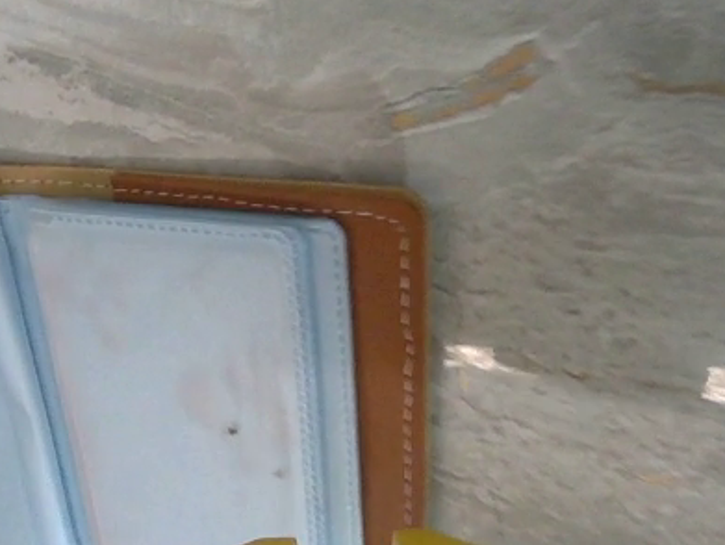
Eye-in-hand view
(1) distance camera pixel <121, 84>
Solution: 4.8 inches
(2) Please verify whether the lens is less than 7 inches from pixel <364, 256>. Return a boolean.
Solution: true
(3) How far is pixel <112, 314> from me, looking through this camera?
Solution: 5.0 inches
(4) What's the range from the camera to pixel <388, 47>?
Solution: 4.1 inches
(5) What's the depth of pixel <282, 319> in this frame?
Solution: 4.5 inches
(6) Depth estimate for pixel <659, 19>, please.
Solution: 3.6 inches
